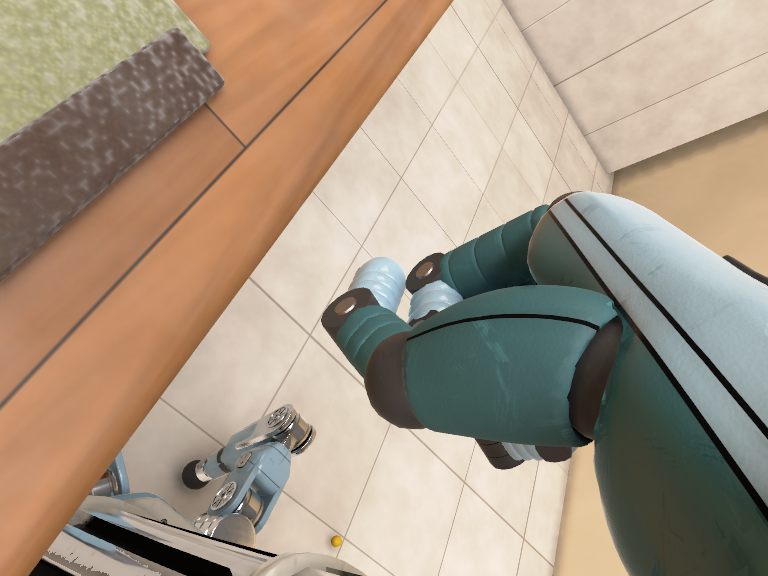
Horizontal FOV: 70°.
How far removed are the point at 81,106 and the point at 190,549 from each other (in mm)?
384

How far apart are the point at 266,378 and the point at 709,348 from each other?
1.07m

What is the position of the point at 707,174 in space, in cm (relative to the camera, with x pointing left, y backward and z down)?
(-142.7, -242.5, -50.1)

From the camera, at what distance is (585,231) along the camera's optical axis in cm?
9.9

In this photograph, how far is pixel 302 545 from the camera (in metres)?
1.05

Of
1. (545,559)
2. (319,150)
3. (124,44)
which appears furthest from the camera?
(545,559)

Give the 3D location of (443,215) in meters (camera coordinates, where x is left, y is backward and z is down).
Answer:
(-0.181, -1.677, -0.221)

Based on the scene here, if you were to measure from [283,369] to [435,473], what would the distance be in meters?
0.51

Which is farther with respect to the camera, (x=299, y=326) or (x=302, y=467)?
(x=299, y=326)

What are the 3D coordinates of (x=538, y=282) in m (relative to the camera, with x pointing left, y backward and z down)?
(-0.029, -0.104, -0.001)

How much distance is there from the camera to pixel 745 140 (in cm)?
242.1

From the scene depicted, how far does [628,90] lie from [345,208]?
179.2 cm

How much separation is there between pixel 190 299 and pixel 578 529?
68.69 inches

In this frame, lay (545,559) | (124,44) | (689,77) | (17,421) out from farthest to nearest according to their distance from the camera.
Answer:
(689,77)
(545,559)
(124,44)
(17,421)

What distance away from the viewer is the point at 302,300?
120.4 centimetres

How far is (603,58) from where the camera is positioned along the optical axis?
244.1 cm

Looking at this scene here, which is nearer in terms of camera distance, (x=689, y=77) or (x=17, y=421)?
(x=17, y=421)

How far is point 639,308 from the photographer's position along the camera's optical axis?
0.248 feet

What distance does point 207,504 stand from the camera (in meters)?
0.94

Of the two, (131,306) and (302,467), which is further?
(302,467)

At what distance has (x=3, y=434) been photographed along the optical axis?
0.16 m

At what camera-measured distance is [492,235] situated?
0.13 metres

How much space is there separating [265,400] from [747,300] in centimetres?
106.8
